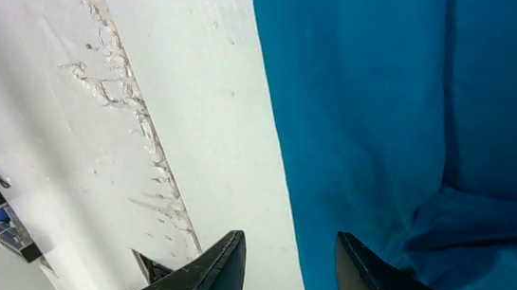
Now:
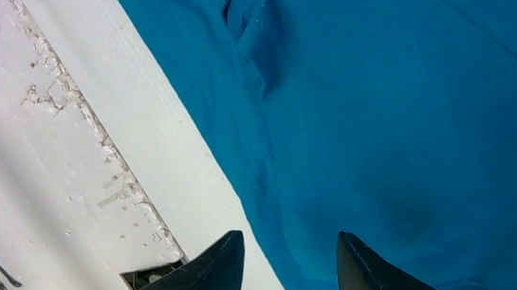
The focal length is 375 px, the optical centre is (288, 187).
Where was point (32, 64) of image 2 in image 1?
[89, 46]
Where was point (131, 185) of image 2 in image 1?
[178, 212]
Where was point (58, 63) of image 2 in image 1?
[125, 65]
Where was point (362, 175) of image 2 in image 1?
out of view
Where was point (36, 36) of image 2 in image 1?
[104, 23]
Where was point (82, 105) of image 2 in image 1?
[143, 120]
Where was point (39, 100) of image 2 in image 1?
[85, 79]
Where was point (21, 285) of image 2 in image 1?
[12, 190]
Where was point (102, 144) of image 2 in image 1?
[157, 164]
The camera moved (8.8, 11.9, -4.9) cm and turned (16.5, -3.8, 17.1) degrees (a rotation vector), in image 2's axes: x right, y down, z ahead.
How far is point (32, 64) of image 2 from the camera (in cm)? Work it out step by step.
In image 1: (89, 46)
Lens distortion: small
With the camera's turn undone = (89, 46) rotated by (-16.5, 3.8, -17.1) degrees = (112, 216)
Parallax in y = 216 - 64 = 152 px
Pixels from centre = 216 - 187 = 29 px
Depth = (focal length * move down - pixels from centre * move ahead) / parallax = (375 * 11.9 - 29 * (-4.9)) / 152 = (4462.5 - (-142.1)) / 152 = 4604.6 / 152 = 30.3 cm
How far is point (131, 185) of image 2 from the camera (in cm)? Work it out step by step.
In image 1: (178, 212)
Lens distortion: small
With the camera's turn undone = (178, 212) rotated by (-16.5, 3.8, -17.1) degrees = (227, 353)
Parallax in y = 353 - 185 = 168 px
Pixels from centre = 353 - 187 = 166 px
Depth = (focal length * move down - pixels from centre * move ahead) / parallax = (375 * 11.9 - 166 * (-4.9)) / 168 = (4462.5 - (-813.4)) / 168 = 5275.9 / 168 = 31.4 cm
